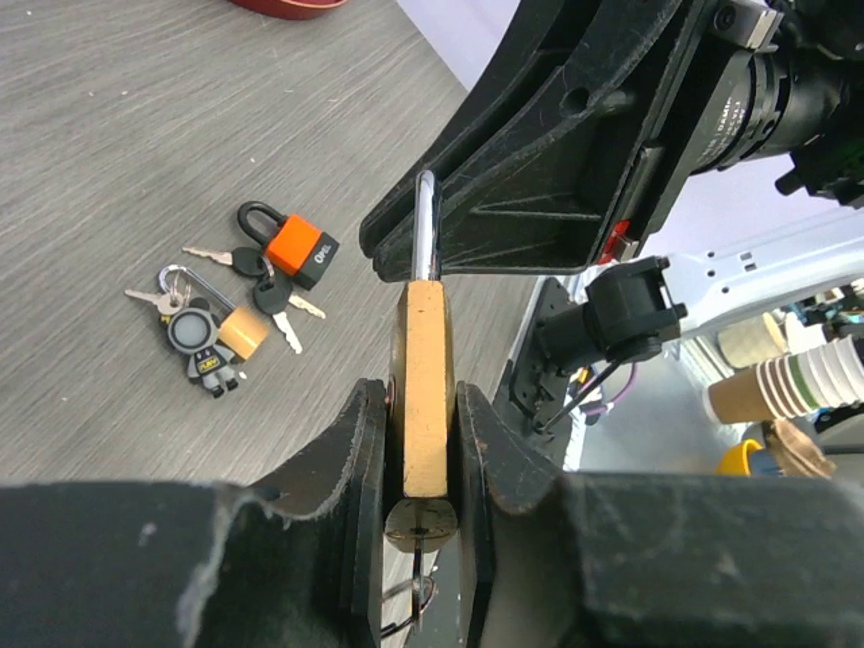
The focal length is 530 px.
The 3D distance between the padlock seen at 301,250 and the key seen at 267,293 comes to 4 cm.
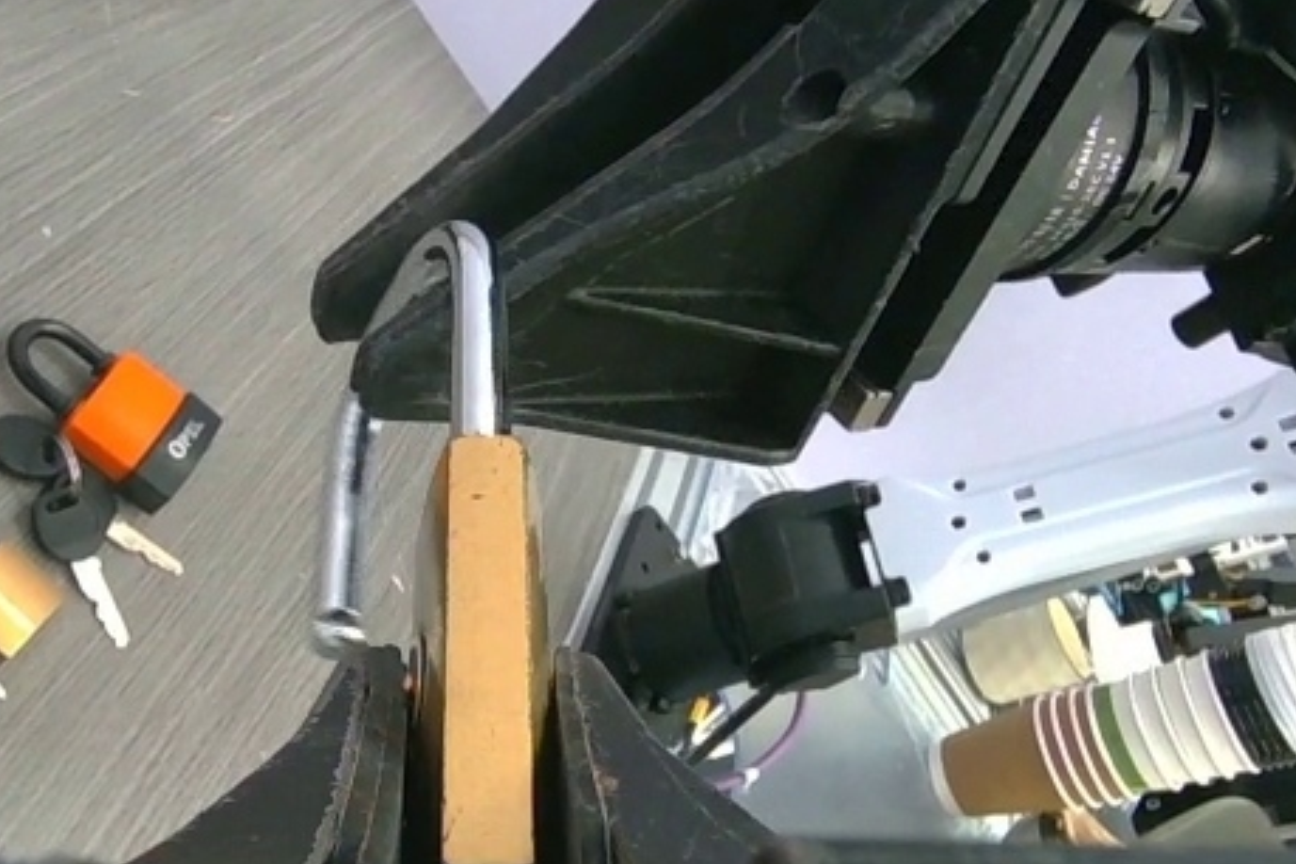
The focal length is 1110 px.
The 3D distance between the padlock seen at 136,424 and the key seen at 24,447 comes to 4 cm.
